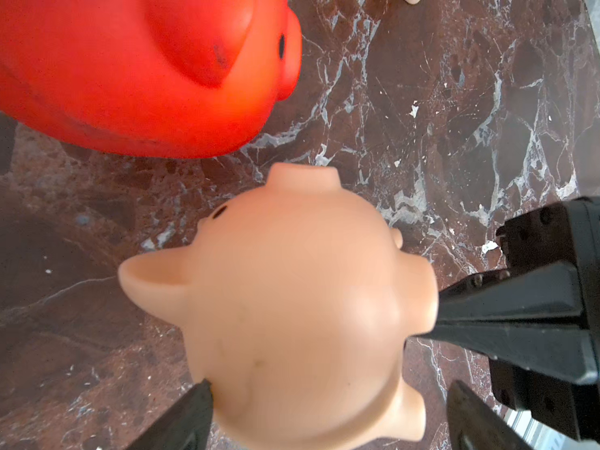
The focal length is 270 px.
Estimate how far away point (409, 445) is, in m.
0.240
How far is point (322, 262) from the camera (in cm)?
8.8
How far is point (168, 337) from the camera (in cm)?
15.5
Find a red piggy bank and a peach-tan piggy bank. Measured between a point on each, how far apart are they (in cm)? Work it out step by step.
Red piggy bank: at (158, 78), depth ≈ 7.9 cm
Peach-tan piggy bank: at (294, 294), depth ≈ 8.5 cm
Difference across the image ≈ 7.2 cm
Depth difference = 8.5 - 7.9 = 0.6 cm
Distance = √(difference across the image² + depth difference²) = √(7.2² + 0.6²) = 7.2 cm
